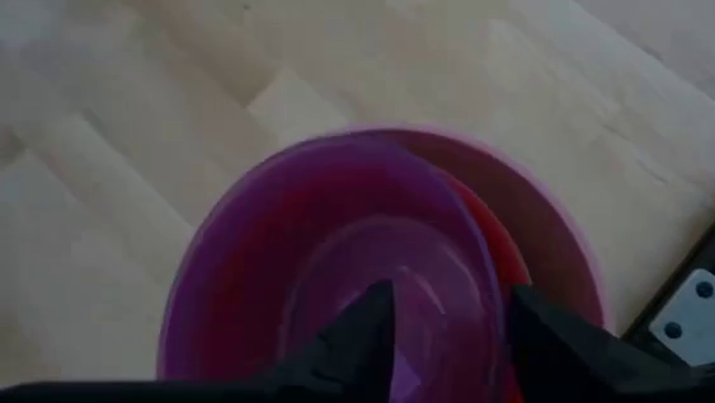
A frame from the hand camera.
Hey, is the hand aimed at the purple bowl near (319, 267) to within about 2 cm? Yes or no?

No

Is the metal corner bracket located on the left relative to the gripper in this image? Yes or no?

No

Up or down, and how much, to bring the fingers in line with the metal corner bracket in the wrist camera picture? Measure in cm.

down 7.2

